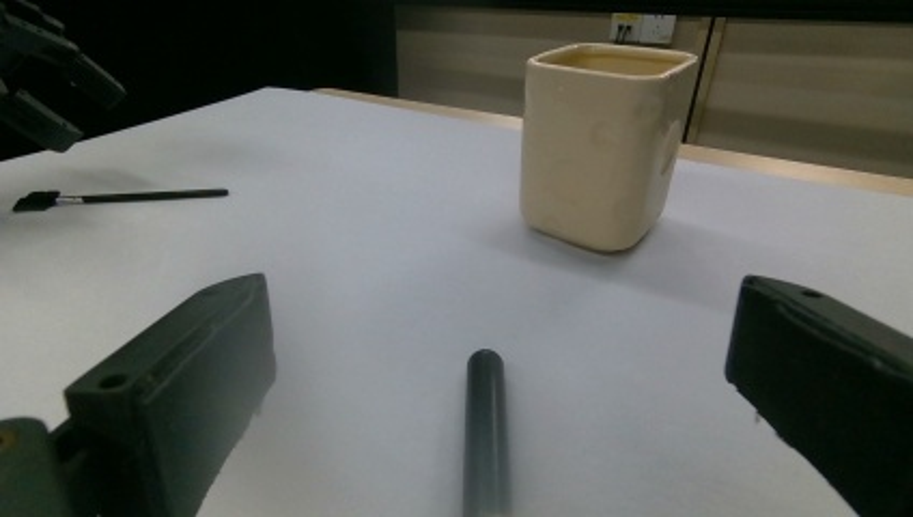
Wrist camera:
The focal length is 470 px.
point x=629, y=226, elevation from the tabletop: 2 centimetres
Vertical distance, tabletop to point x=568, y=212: 3 centimetres
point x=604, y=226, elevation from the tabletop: 2 centimetres
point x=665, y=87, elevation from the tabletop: 10 centimetres
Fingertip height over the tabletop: 10 centimetres
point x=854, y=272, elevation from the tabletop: 0 centimetres
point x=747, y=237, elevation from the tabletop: 0 centimetres
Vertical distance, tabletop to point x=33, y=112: 8 centimetres
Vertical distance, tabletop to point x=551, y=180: 4 centimetres
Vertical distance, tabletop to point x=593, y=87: 10 centimetres
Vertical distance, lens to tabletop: 16 centimetres
